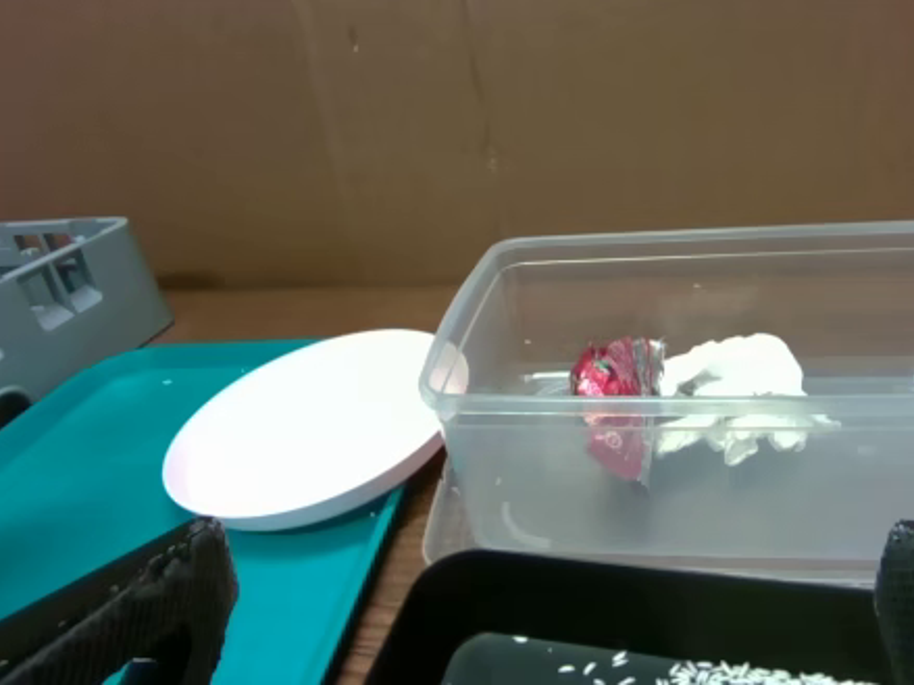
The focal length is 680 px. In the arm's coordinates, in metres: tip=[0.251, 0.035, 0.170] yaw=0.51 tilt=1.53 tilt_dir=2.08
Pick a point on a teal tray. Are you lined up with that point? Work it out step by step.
Teal tray: pixel (51, 500)
Going straight down, the gripper lands: below the image
Offset right in the image ≈ -0.325 m
Offset up in the image ≈ 0.241 m
Image right, in the arm's axes = (cos(yaw), sin(yaw)) = (cos(0.51), sin(0.51)) = (0.873, 0.488)
Image up, in the arm's axes = (-sin(yaw), cos(yaw)) = (-0.488, 0.873)
Move = offset right × image right + offset up × image up = -0.325 × (0.873, 0.488) + 0.241 × (-0.488, 0.873) = (-0.401, 0.052) m
Goal = tip + move = (0.251, 0.035) + (-0.401, 0.052) = (-0.150, 0.087) m
Length of the move = √((-0.401)² + 0.052²) = 0.404 m
Lined up (within 0.02 m)? 0.404 ≥ 0.02, so no
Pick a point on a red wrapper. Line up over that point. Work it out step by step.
Red wrapper: pixel (615, 371)
Going straight down, the gripper lands: below the image
Offset right in the image ≈ 0.023 m
Offset up in the image ≈ 0.277 m
Image right, in the arm's axes = (cos(yaw), sin(yaw)) = (cos(0.51), sin(0.51)) = (0.873, 0.488)
Image up, in the arm's axes = (-sin(yaw), cos(yaw)) = (-0.488, 0.873)
Move = offset right × image right + offset up × image up = 0.023 × (0.873, 0.488) + 0.277 × (-0.488, 0.873) = (-0.115, 0.253) m
Goal = tip + move = (0.251, 0.035) + (-0.115, 0.253) = (0.136, 0.288) m
Length of the move = √((-0.115)² + 0.253²) = 0.278 m
Lined up to begin with (within 0.02 m)? 0.278 ≥ 0.02, so no
